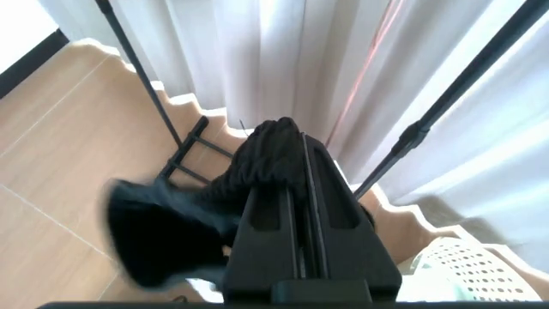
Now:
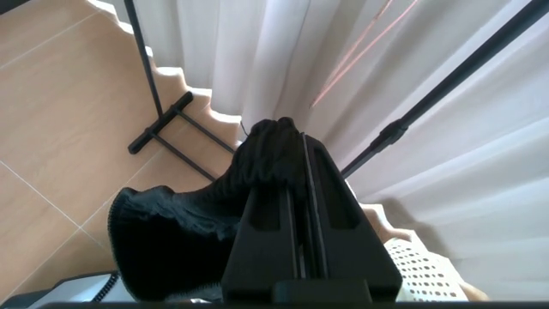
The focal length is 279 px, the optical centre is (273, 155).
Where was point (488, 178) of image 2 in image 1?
[537, 160]
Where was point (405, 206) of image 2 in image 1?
[447, 202]
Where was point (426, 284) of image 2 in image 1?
[485, 281]
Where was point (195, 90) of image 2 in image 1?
[209, 112]
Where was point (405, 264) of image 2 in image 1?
[456, 261]
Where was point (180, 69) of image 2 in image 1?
[192, 95]
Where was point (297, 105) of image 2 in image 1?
[312, 114]
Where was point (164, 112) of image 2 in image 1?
[182, 140]
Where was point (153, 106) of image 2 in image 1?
[170, 136]
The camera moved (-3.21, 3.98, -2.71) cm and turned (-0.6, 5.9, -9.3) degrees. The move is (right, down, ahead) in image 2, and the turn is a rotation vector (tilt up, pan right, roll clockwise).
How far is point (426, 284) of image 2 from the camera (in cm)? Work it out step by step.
In image 1: (485, 281)
Lens distortion: small
Without the rotation = (485, 281) rotated by (0.6, -5.9, 9.3) degrees = (421, 298)
Parallax in y = 298 - 284 = 14 px
Pixels from centre = 298 - 155 = 143 px
Depth = (focal length * move down - pixels from centre * move ahead) / parallax = (279 * 3.98 - 143 * (-2.71)) / 14 = (1110.42 - (-387.53)) / 14 = 1497.95 / 14 = 107.0 cm
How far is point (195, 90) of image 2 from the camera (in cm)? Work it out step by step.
In image 1: (209, 112)
Lens distortion: small
Without the rotation = (209, 112) rotated by (0.6, -5.9, 9.3) degrees = (186, 95)
Parallax in x = 186 - 195 = -9 px, too small to triangulate
Depth ~ 140.9 cm
